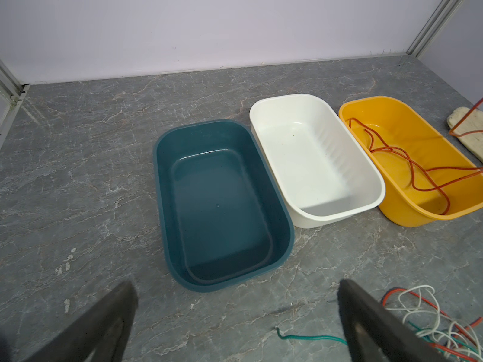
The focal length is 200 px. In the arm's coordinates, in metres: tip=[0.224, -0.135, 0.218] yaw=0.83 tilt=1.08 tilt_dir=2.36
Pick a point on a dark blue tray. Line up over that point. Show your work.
Dark blue tray: at (225, 221)
Going straight down, the gripper lands at: (219, 319)
Error right in the picture ≈ 0.006 m
Error up in the picture ≈ 0.124 m
Picture right, in the arm's axes = (cos(yaw), sin(yaw)) = (cos(0.83), sin(0.83)) = (0.675, 0.738)
Picture up, in the arm's axes = (-sin(yaw), cos(yaw)) = (-0.738, 0.675)
Move = error right · picture right + error up · picture up = 0.006 · (0.675, 0.738) + 0.124 · (-0.738, 0.675) = (-0.087, 0.088) m
Goal = tip + move = (0.224, -0.135) + (-0.087, 0.088) = (0.137, -0.047) m
Distance to move = √((-0.087)² + 0.088²) = 0.124 m
Already lined up (within 0.02 m)? 0.124 ≥ 0.02, so no
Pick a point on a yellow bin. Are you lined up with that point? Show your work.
Yellow bin: at (413, 207)
Going straight down, the gripper lands at: (219, 319)
Error right in the picture ≈ 0.274 m
Error up in the picture ≈ 0.122 m
Picture right, in the arm's axes = (cos(yaw), sin(yaw)) = (cos(0.83), sin(0.83)) = (0.675, 0.738)
Picture up, in the arm's axes = (-sin(yaw), cos(yaw)) = (-0.738, 0.675)
Move = error right · picture right + error up · picture up = 0.274 · (0.675, 0.738) + 0.122 · (-0.738, 0.675) = (0.095, 0.285) m
Goal = tip + move = (0.224, -0.135) + (0.095, 0.285) = (0.319, 0.150) m
Distance to move = √(0.095² + 0.285²) = 0.300 m
Lined up (within 0.02 m)? 0.300 ≥ 0.02, so no
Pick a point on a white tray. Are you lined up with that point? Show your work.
White tray: at (330, 181)
Going straight down, the gripper lands at: (219, 319)
Error right in the picture ≈ 0.202 m
Error up in the picture ≈ 0.202 m
Picture right, in the arm's axes = (cos(yaw), sin(yaw)) = (cos(0.83), sin(0.83)) = (0.675, 0.738)
Picture up, in the arm's axes = (-sin(yaw), cos(yaw)) = (-0.738, 0.675)
Move = error right · picture right + error up · picture up = 0.202 · (0.675, 0.738) + 0.202 · (-0.738, 0.675) = (-0.013, 0.285) m
Goal = tip + move = (0.224, -0.135) + (-0.013, 0.285) = (0.211, 0.150) m
Distance to move = √((-0.013)² + 0.285²) = 0.285 m
Lined up (within 0.02 m)? 0.285 ≥ 0.02, so no
